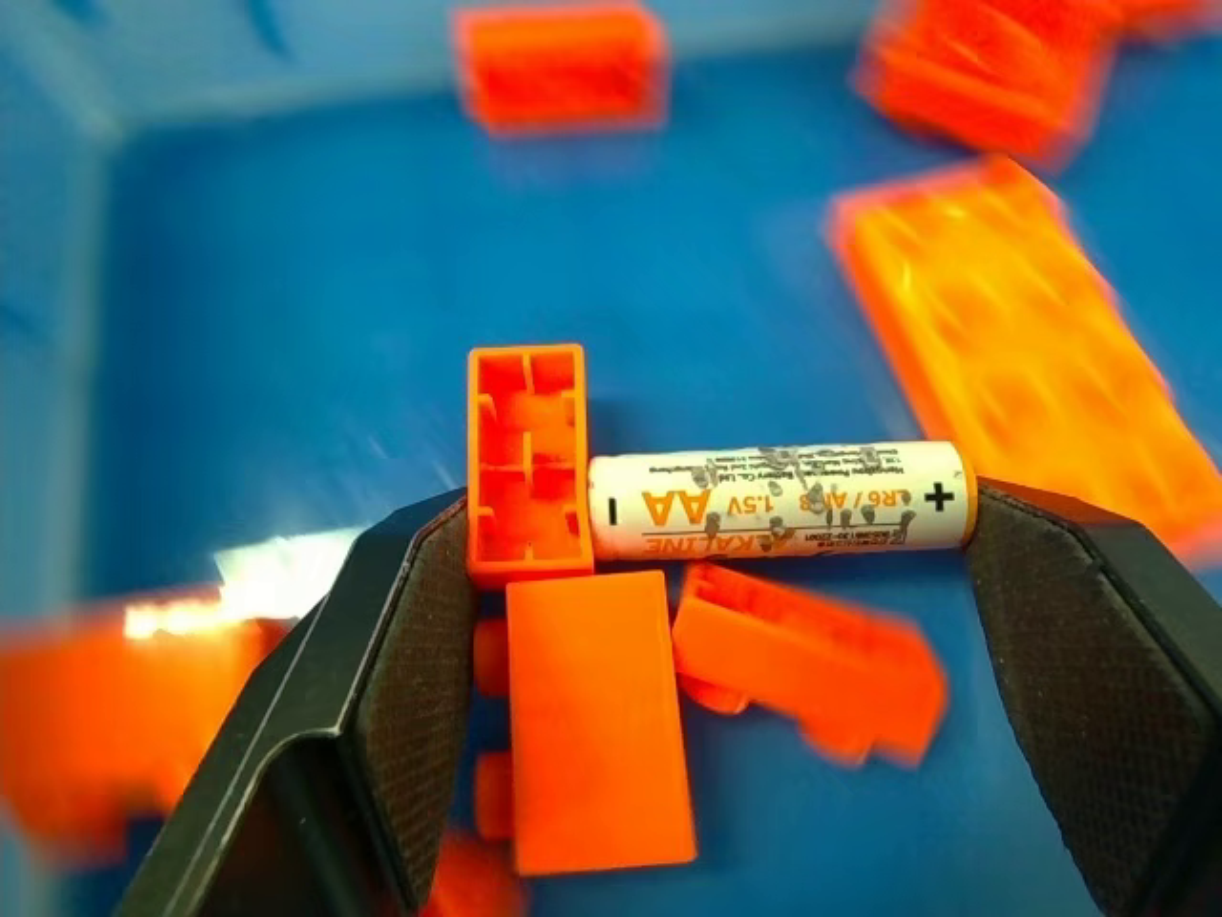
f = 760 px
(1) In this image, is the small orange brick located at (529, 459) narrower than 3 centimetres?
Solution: Yep
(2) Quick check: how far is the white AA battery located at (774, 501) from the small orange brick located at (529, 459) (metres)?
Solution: 0.033 metres
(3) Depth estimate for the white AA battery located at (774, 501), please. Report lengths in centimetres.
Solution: 10.0 centimetres
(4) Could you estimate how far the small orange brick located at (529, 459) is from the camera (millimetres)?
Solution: 97 millimetres
